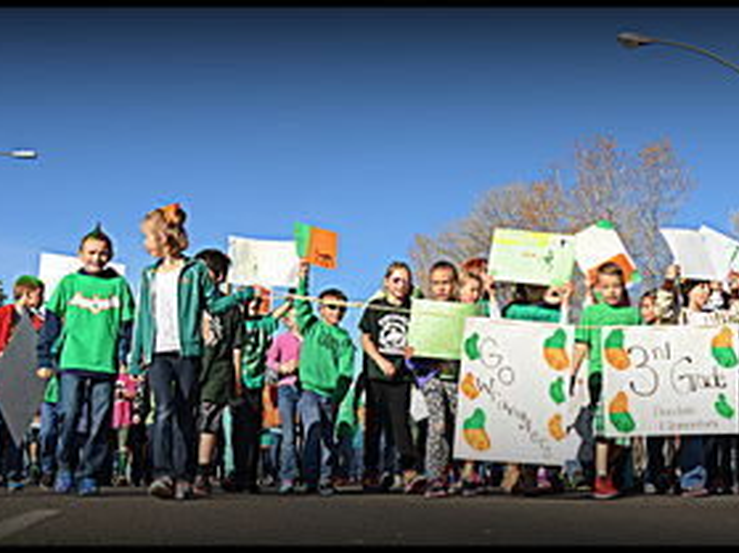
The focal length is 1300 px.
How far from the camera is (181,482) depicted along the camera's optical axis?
8914 mm

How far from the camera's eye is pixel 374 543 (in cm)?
512

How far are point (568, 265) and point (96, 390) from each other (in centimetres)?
411

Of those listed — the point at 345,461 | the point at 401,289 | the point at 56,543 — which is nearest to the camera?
the point at 56,543

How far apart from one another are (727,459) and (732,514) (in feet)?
17.7

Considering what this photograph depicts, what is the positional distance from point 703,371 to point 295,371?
3.61 metres

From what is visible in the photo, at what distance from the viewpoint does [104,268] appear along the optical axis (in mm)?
9607

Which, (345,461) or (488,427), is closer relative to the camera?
(488,427)

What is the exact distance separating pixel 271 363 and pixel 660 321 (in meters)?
3.83

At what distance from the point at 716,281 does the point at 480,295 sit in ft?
8.32

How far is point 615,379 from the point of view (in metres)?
10.7

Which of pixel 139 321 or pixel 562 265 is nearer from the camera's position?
pixel 139 321

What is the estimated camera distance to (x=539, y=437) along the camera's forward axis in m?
10.5

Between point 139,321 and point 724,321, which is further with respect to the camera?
point 724,321

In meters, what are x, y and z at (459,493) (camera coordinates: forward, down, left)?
(10.37, 1.74, -0.72)

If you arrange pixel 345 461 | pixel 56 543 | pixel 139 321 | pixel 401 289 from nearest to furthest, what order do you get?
pixel 56 543 < pixel 139 321 < pixel 401 289 < pixel 345 461

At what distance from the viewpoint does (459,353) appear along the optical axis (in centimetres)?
1068

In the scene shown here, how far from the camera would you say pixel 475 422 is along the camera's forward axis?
10.4 m

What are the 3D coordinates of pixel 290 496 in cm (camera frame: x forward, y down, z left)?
(1013, 170, 61)

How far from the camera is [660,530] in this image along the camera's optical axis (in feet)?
19.5

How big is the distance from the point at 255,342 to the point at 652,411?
145 inches

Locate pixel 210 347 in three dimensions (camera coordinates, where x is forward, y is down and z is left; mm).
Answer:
(9856, 536, 1184)

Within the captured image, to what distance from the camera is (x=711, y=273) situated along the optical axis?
12244 mm
